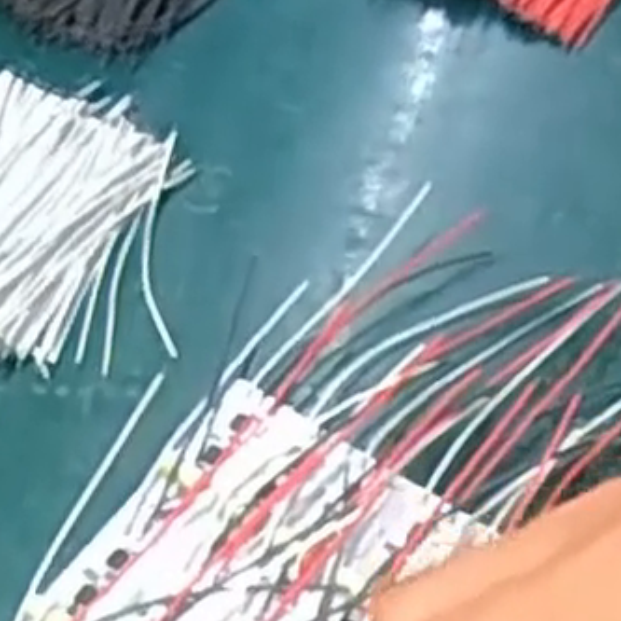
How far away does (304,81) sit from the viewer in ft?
1.387

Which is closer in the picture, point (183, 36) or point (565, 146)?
point (565, 146)

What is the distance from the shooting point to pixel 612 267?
365 millimetres

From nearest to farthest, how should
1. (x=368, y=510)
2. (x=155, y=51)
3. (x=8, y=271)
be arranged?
(x=368, y=510) → (x=8, y=271) → (x=155, y=51)

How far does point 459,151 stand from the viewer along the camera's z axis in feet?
1.291

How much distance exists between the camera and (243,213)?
1.287 ft

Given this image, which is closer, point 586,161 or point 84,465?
point 84,465

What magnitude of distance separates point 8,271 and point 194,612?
11.5 cm

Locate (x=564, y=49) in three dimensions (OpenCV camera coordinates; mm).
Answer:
(80, -82, 424)

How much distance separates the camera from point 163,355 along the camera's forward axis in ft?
1.184

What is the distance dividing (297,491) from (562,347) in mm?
79

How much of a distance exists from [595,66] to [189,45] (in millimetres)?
131

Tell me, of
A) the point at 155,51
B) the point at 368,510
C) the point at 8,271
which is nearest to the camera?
the point at 368,510

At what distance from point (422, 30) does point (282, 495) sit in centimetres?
18.4

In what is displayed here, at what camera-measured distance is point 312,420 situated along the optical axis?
338 mm

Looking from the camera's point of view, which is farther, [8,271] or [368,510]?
[8,271]

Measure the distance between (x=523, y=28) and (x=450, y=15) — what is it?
2.8cm

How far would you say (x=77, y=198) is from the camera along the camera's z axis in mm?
386

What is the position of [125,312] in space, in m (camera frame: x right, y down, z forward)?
(-0.051, 0.000, 0.372)

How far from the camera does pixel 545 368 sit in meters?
0.344

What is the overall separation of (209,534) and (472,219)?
11.8 cm

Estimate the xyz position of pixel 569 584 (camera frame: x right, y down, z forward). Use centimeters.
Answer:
(4.3, 4.5, 22.5)

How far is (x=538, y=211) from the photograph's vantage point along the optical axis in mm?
377
